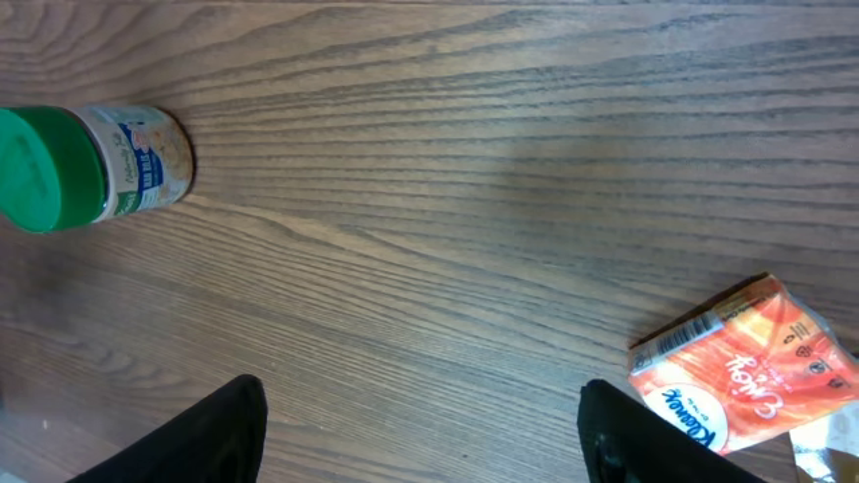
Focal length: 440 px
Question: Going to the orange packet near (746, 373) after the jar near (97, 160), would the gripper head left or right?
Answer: right

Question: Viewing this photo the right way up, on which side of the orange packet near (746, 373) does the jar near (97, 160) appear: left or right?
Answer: left

